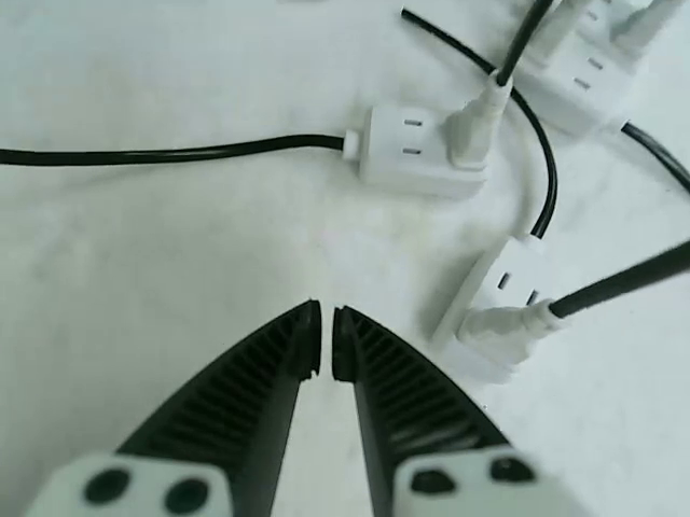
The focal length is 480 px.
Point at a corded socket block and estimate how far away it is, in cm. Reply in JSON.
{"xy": [405, 155], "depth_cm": 19.1}
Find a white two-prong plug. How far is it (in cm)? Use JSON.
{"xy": [499, 315], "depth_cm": 15.7}
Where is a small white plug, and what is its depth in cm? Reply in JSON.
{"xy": [472, 126], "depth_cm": 17.5}
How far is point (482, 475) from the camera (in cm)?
7.5
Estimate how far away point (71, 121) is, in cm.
19.7
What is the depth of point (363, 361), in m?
0.11
